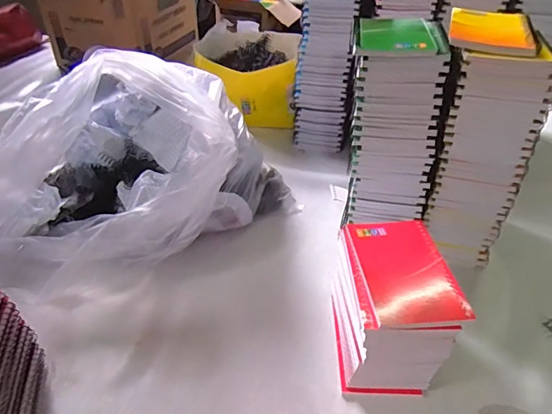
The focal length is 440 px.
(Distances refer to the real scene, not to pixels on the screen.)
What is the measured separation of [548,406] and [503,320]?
0.388 ft

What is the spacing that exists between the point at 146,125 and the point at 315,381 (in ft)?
1.32

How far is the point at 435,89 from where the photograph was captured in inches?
18.21

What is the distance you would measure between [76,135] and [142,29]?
1.776 ft

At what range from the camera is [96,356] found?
1.577 feet

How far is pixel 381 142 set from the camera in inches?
19.95

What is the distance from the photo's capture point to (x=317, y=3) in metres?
0.70

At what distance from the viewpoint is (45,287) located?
0.51m

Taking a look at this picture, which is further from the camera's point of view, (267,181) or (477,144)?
(267,181)

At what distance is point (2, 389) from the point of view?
1.191 feet

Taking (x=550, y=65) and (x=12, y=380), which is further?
(x=550, y=65)

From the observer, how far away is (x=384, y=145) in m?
0.51

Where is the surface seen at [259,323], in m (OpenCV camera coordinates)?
(-0.020, 0.140, 0.527)

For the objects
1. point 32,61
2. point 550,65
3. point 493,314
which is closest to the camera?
point 550,65

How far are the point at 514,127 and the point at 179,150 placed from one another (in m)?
0.42

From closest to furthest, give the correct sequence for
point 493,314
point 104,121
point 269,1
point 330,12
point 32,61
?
1. point 493,314
2. point 104,121
3. point 330,12
4. point 32,61
5. point 269,1

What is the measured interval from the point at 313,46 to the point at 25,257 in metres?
0.54

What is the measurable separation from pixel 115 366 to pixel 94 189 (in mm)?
244

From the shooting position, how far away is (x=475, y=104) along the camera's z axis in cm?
47.0

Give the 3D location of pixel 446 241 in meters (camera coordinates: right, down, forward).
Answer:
(0.225, 0.046, 0.587)

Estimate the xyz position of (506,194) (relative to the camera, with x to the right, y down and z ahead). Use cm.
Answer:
(26.8, -1.5, 52.0)

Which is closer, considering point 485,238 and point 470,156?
point 470,156

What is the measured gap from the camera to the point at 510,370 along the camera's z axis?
0.47m
